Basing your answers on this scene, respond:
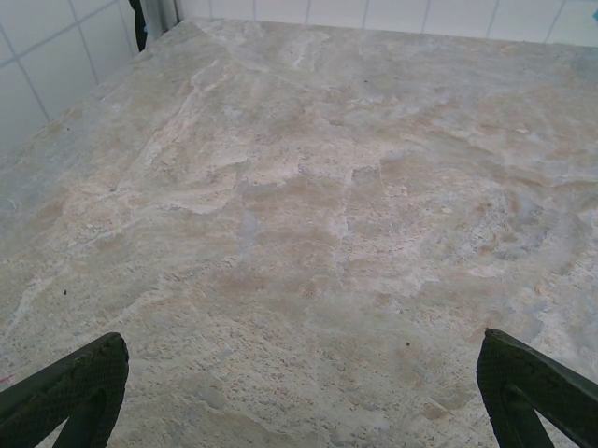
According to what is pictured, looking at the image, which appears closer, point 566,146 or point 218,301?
point 218,301

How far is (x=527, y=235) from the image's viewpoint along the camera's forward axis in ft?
0.643

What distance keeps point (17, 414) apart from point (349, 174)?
200 mm

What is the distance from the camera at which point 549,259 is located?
18.5 cm

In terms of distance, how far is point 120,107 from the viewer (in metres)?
0.290

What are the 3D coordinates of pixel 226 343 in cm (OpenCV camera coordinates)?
(-2.9, 4.9, 15.0)

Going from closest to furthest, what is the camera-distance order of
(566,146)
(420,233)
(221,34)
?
(420,233) < (566,146) < (221,34)

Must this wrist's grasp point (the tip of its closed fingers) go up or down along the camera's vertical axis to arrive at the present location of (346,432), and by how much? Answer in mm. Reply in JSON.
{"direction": "down", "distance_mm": 40}

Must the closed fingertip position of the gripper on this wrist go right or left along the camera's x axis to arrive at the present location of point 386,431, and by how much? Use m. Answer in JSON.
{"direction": "right", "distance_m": 0.030}

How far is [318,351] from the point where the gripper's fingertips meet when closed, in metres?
0.056

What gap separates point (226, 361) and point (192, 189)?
0.112 m

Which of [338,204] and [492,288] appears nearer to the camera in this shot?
[492,288]

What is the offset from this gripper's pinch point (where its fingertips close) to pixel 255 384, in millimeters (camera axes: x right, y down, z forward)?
(-17, 27, 43)

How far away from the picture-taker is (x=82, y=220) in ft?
0.654

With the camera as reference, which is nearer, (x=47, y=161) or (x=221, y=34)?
(x=47, y=161)

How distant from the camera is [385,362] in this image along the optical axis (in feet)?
0.478

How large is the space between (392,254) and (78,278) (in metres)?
0.153

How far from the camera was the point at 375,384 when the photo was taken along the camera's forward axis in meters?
0.140

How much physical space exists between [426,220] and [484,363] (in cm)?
11.9

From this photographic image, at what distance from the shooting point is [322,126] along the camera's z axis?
0.273m

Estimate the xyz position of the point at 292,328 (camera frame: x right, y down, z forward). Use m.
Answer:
(-0.002, 0.043, 0.156)

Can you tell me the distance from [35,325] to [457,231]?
0.679ft

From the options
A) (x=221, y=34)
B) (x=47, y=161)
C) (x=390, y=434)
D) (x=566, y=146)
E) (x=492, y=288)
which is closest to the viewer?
(x=390, y=434)

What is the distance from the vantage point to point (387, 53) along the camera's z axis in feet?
1.242

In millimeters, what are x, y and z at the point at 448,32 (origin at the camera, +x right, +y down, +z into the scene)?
(191, -246, 461)

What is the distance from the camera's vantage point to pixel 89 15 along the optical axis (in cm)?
37.7

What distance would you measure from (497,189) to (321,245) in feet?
0.395
